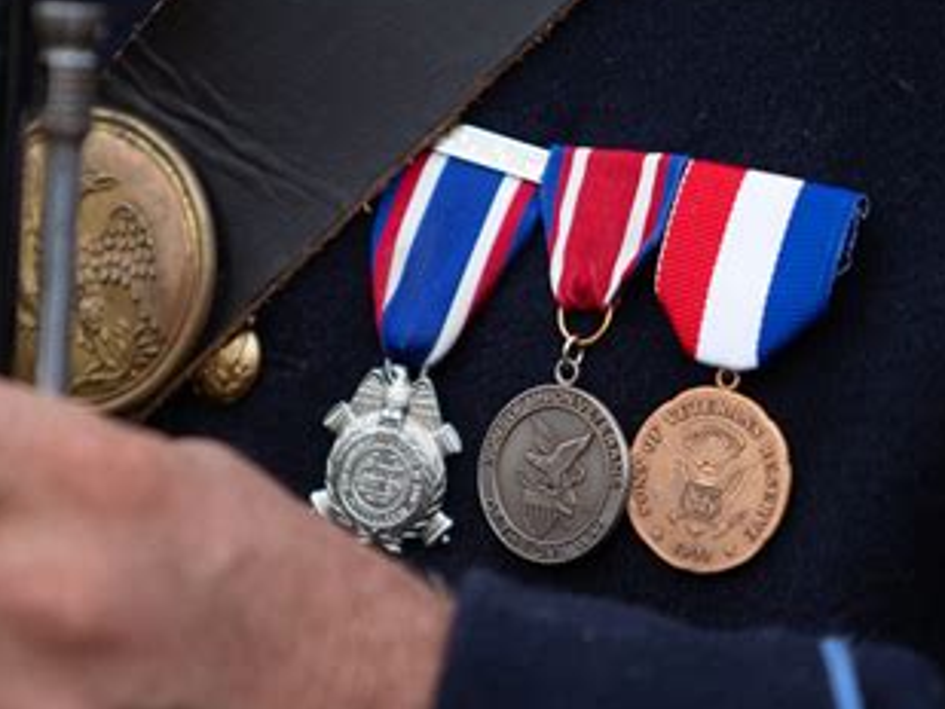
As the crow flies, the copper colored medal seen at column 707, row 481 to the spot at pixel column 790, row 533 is 1.8cm.
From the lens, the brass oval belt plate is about 70.0cm away.
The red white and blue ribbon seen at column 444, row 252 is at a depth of 68.6cm.
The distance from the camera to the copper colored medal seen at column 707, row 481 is 66.0cm.
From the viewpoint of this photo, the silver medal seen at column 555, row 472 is 66.9cm away.
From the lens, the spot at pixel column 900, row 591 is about 65.1cm away.
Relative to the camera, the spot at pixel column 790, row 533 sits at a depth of 65.9cm.
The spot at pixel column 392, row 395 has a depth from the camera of 68.8cm.
